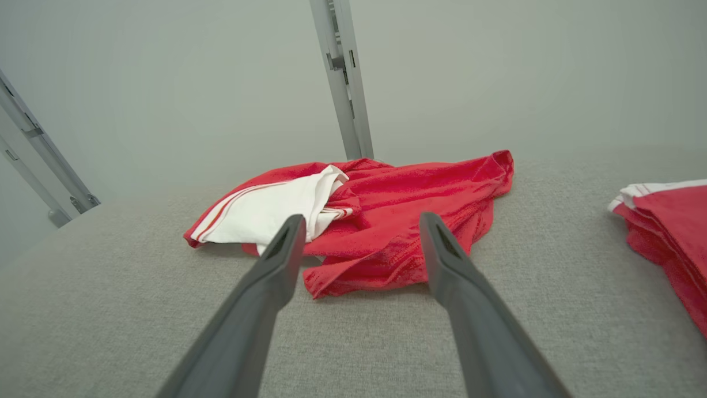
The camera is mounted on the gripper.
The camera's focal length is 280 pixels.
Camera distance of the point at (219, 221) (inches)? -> 11.8 inches or so.
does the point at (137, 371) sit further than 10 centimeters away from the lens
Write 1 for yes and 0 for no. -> 1
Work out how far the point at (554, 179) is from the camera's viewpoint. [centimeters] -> About 32.2 centimeters from the camera.
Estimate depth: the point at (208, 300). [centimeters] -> 25.8 centimeters, roughly.
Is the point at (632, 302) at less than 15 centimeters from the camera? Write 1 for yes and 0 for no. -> 0
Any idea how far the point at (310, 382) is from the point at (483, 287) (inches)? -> Somewhere around 6.3 inches.
